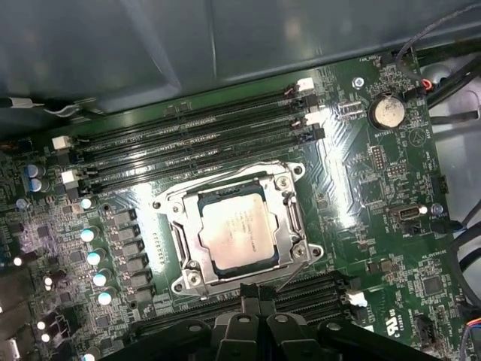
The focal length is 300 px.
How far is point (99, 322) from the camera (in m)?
0.196
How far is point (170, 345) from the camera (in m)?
0.095
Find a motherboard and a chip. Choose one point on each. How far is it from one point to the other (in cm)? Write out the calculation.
Motherboard: pixel (299, 182), depth: about 19.8 cm
Chip: pixel (433, 285), depth: about 20.6 cm
Gap in the image plane: about 12.0 cm
Depth gap = 20.6 - 19.8 = 0.8 cm
Total distance = sqrt(gap in the image plane^2 + depth gap^2) = sqrt(12.0^2 + 0.8^2) = 12.0 cm
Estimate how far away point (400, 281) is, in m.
0.205
